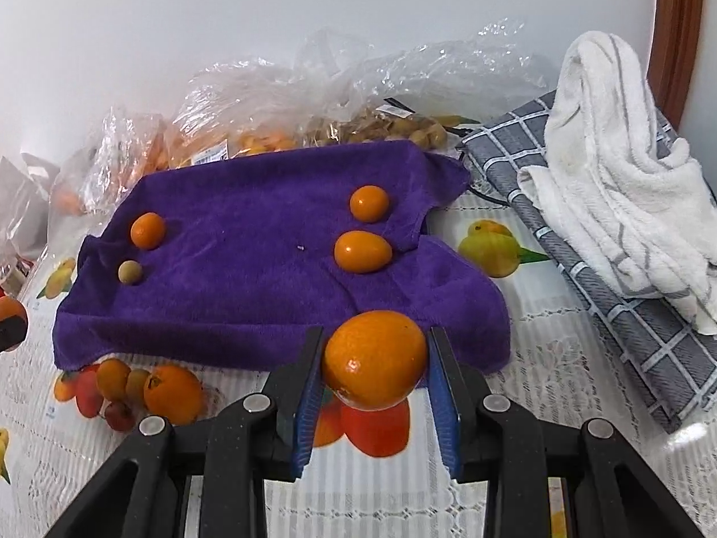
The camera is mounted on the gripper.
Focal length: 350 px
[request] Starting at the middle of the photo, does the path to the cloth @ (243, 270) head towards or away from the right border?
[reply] Away from
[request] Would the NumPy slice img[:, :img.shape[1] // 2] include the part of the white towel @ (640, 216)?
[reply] No
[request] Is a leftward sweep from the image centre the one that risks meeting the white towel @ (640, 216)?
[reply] No
